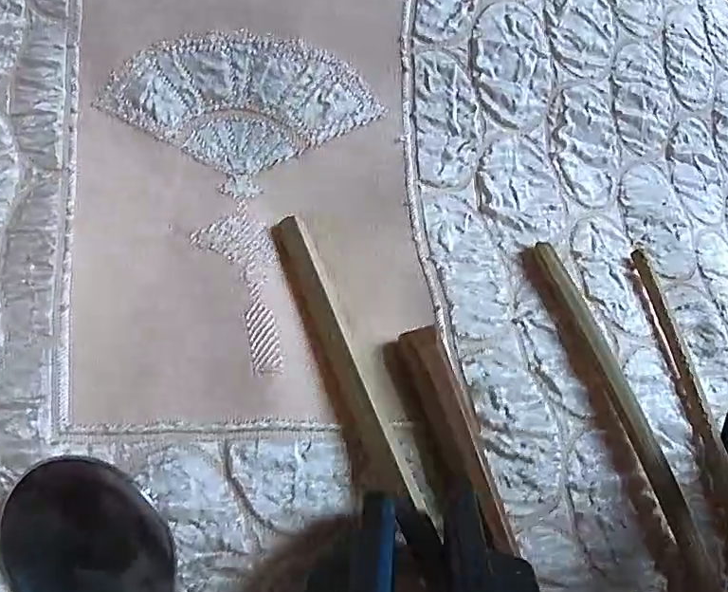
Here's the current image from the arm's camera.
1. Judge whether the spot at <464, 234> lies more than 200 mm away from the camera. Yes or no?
no
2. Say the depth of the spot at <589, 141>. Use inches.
7.4 in
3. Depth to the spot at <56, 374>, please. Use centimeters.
12.3 cm
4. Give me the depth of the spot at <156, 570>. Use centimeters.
10.4 cm
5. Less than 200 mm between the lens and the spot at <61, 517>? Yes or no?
yes
